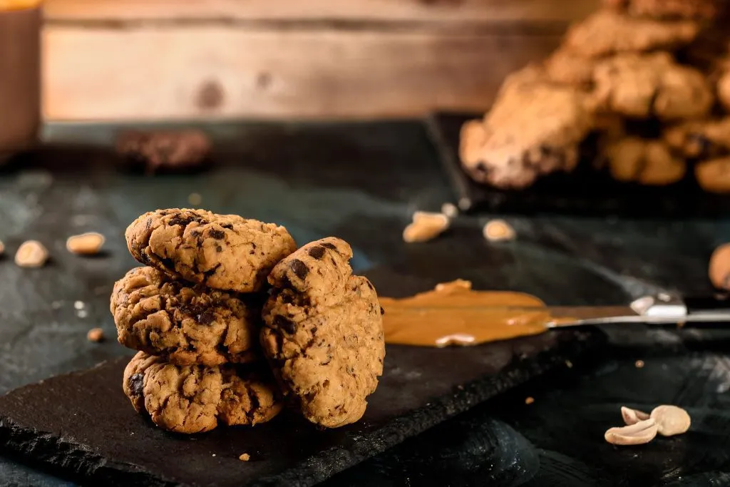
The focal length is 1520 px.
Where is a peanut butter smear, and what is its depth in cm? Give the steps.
Location: (462, 316)
Endpoints: (383, 320), (549, 314)
Apparent size = √((549 − 383)² + (320 − 314)²) = 166 px
Physical size ≈ 6.0 cm
Distance = focal length × physical size ÷ apparent size = 1520 × 6.0 ÷ 166 = 54.9 cm
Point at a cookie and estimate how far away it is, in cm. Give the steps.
Location: (324, 334)
Endpoints: (313, 242), (335, 427)
Apparent size = √((335 − 313)² + (427 − 242)²) = 186 px
Physical size ≈ 5.7 cm
Distance = focal length × physical size ÷ apparent size = 1520 × 5.7 ÷ 186 = 46.6 cm
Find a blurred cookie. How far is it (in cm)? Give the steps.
Location: (626, 34)
Endpoints: (565, 37), (698, 31)
Apparent size = √((698 − 565)² + (37 − 31)²) = 133 px
Physical size ≈ 6.1 cm
Distance = focal length × physical size ÷ apparent size = 1520 × 6.1 ÷ 133 = 69.7 cm
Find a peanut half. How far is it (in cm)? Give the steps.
Location: (633, 433)
Endpoints: (606, 438), (656, 428)
Apparent size = √((656 − 606)² + (438 − 428)²) = 51 px
Physical size ≈ 1.7 cm
Distance = focal length × physical size ÷ apparent size = 1520 × 1.7 ÷ 51 = 50.7 cm
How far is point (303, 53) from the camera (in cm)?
82.8
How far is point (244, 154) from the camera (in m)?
0.75
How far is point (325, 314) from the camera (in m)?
0.47
